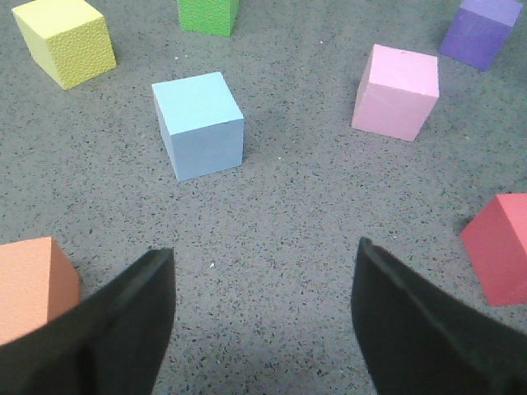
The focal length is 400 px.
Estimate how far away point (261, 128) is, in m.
0.398
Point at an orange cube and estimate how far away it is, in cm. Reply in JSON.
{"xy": [39, 279], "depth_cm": 23.0}
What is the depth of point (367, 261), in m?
0.107
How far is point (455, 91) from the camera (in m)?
0.454
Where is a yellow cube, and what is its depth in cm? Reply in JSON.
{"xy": [64, 32], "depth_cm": 36.9}
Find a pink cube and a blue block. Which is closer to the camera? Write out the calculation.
Pink cube: at (398, 95), depth ≈ 36.3 cm
Blue block: at (200, 115), depth ≈ 31.8 cm
Comparison: 31.8 < 36.3
Answer: blue block
